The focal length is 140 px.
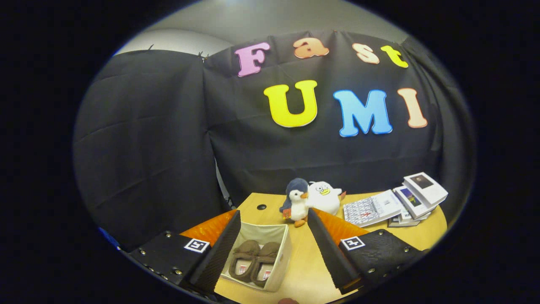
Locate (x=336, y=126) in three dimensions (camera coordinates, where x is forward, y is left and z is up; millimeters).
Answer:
(709, -358, 204)

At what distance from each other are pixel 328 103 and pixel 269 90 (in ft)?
1.208

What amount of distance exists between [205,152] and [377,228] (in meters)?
1.111

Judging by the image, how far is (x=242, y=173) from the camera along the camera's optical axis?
0.972m

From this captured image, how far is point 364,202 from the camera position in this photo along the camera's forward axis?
493 mm

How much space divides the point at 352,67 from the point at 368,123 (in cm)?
41.2

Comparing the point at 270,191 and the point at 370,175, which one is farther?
the point at 270,191

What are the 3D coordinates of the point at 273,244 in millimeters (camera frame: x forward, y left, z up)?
(378, 1, -333)

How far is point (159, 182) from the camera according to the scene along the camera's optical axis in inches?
21.97

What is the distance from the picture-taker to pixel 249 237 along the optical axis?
1.301ft

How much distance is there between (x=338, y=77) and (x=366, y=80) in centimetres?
18.3

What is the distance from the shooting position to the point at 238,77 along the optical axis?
0.801 m

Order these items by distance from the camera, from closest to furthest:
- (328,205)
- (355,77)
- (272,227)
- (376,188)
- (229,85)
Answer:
(272,227), (328,205), (355,77), (376,188), (229,85)

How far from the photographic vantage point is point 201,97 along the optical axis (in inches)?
32.92

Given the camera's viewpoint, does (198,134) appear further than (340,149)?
Yes

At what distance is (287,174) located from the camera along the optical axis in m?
0.875

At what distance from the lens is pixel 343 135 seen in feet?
2.322

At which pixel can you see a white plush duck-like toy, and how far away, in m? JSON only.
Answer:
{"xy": [325, 196], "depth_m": 0.512}
